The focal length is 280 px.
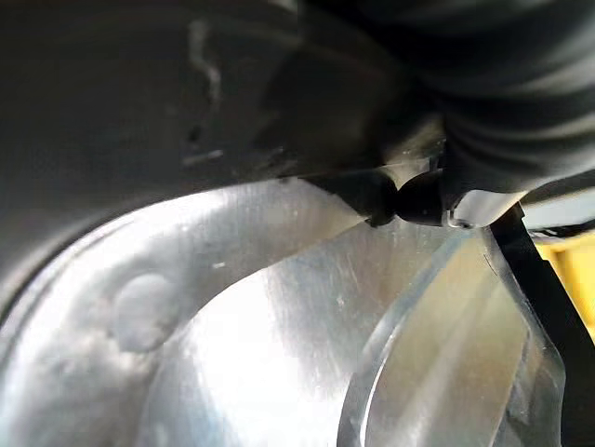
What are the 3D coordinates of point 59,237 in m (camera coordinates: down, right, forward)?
(0.001, -0.041, 0.047)

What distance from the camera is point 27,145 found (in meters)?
0.04

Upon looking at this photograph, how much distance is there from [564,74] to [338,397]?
8.3 cm

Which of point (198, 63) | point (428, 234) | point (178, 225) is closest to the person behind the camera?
point (198, 63)

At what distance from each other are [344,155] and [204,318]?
0.172ft

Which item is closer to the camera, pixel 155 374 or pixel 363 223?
pixel 155 374

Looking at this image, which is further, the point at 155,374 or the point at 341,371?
the point at 341,371

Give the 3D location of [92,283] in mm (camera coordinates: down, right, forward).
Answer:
(9, -38, 50)

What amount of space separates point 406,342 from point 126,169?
0.10 meters

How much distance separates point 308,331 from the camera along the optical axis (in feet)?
0.25

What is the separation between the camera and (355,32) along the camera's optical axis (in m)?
0.04

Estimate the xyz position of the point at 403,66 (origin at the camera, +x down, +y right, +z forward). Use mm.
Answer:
(-30, 18, 50)

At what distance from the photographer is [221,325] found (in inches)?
2.49

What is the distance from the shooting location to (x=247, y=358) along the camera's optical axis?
0.07 meters

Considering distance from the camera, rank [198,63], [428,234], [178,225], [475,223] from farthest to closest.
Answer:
[428,234]
[475,223]
[178,225]
[198,63]

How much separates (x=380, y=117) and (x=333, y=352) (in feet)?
0.21

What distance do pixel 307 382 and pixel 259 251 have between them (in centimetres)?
3.7

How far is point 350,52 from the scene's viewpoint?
0.04m

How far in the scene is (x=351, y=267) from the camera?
90mm

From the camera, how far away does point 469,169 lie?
2.38 inches

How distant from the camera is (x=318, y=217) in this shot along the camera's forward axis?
0.08 m

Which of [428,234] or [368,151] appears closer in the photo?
[368,151]

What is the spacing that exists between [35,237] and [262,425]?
5.8 cm
